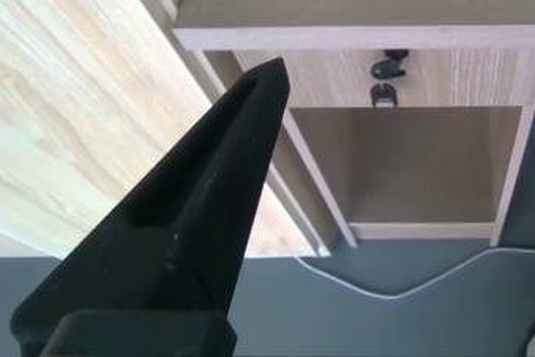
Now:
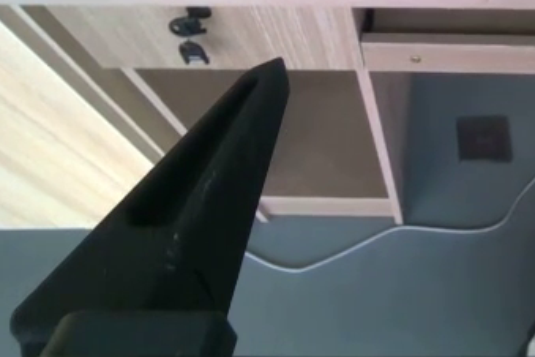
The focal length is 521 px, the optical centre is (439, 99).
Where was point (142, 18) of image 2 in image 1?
[331, 59]
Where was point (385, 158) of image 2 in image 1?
[511, 186]
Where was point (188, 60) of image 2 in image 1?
[376, 102]
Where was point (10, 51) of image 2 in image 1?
[181, 95]
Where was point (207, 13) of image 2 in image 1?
[404, 54]
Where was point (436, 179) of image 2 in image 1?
[526, 199]
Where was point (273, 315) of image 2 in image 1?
[376, 345]
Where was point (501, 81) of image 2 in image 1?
out of view
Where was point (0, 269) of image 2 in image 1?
hidden
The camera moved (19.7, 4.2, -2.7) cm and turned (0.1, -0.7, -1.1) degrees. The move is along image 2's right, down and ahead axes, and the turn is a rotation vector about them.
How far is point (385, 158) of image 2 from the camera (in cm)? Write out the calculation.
Same point in image 1: (511, 186)
Lens distortion: small
Without the rotation = (511, 186) rotated by (-0.1, 0.7, 1.1) degrees = (516, 189)
Shift in x = 516 - 385 = 131 px
Pixels from centre = 516 - 439 = 77 px
Depth = (focal length * move right - pixels from centre * move ahead) / shift = (521 * 19.7 - 77 * (-2.7)) / 131 = (10263.7 - (-207.9)) / 131 = 10471.6 / 131 = 79.9 cm
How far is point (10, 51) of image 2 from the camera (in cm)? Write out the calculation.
Same point in image 1: (181, 95)
Lens distortion: too large to triangulate
Depth ~ 52.2 cm
